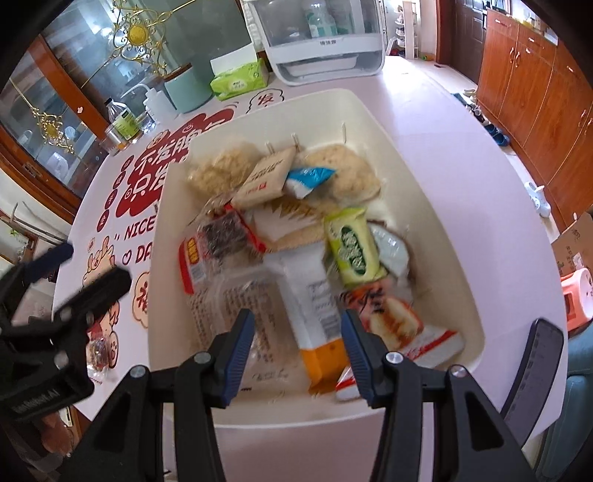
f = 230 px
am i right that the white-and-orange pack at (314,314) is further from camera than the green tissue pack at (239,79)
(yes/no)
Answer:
no
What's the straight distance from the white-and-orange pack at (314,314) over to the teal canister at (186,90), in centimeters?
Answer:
Close to 62.6 cm.
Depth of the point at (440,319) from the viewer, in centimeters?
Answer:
15.2 cm from the camera.
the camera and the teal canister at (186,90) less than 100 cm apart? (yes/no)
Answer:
yes
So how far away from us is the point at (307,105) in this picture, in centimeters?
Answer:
Depth: 23.8 cm.
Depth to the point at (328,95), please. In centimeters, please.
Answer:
22.7 cm.
